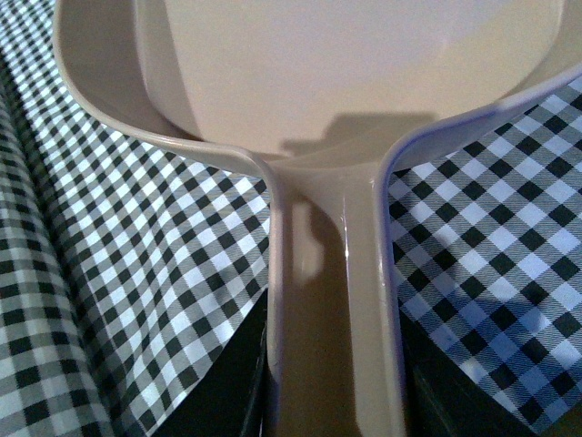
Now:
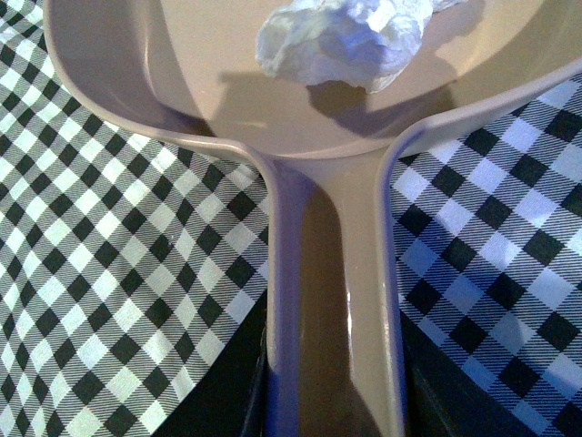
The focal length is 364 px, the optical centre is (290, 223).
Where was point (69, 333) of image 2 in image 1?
[192, 226]
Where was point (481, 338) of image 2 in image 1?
[452, 261]
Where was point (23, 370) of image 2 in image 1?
[157, 245]
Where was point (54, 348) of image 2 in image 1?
[181, 233]
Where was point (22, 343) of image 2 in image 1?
[160, 230]
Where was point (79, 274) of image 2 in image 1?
[205, 194]
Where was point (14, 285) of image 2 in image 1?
[160, 197]
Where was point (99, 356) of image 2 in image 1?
[209, 241]
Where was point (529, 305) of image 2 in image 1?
[486, 246]
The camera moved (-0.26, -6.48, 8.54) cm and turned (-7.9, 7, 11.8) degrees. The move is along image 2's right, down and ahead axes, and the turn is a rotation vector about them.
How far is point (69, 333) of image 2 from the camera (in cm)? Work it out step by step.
In image 1: (192, 226)
Lens distortion: small
Corrected for the turn = (192, 226) rotated by (7.9, -7, -11.8) degrees = (140, 201)
Disparity in y = 201 − 333 = -132 px
Pixels from centre = 201 − 223 = -22 px
Depth = (focal length × move down − pixels from centre × move ahead) ÷ disparity = (364 × (-6.48) − (-22) × 8.54) ÷ (-132) = (-2358.72 − (-187.88)) ÷ (-132) = -2170.84 ÷ (-132) = 16.4 cm
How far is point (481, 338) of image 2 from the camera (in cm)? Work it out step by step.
In image 1: (452, 261)
Lens distortion: small
Corrected for the turn = (452, 261) rotated by (7.9, -7, -11.8) degrees = (401, 182)
Disparity in y = 182 − 338 = -156 px
Pixels from centre = 182 − 223 = -41 px
Depth = (focal length × move down − pixels from centre × move ahead) ÷ disparity = (364 × (-6.48) − (-41) × 8.54) ÷ (-156) = (-2358.72 − (-350.14)) ÷ (-156) = -2008.58 ÷ (-156) = 12.9 cm
